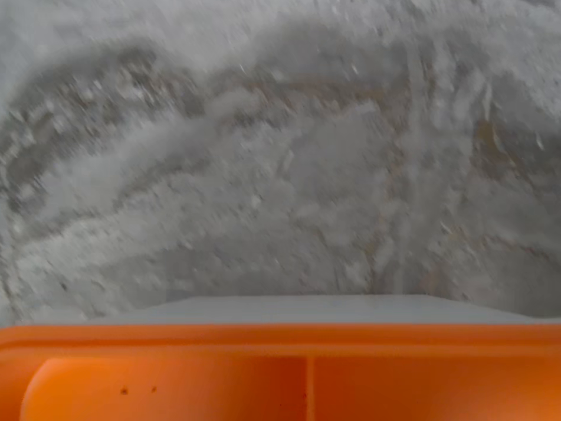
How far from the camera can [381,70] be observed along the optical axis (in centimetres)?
21.1

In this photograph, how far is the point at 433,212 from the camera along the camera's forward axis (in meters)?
0.199

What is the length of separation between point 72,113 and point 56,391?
0.504 ft

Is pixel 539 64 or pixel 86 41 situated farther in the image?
pixel 86 41

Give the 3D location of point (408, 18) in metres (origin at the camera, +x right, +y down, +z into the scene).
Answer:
(0.068, -0.092, 0.213)

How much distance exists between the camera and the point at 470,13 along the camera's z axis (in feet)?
0.691

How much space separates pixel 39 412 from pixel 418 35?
21.9 centimetres

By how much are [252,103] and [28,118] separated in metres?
0.116

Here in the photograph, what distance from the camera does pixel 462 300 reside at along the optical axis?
0.629ft

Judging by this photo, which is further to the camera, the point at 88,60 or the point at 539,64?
the point at 88,60

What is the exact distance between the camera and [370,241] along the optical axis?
20.0 centimetres

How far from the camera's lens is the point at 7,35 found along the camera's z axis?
0.759 feet

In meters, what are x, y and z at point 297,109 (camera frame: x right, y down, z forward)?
(0.010, -0.047, 0.213)

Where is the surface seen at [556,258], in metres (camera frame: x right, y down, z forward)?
(0.143, 0.023, 0.190)

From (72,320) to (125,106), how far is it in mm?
106

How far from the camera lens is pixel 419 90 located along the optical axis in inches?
8.18

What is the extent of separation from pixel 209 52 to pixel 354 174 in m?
0.095

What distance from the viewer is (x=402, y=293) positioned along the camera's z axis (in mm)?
195

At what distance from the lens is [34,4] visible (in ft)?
0.762

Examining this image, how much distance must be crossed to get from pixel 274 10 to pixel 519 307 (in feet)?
0.628

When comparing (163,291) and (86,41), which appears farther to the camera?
(86,41)
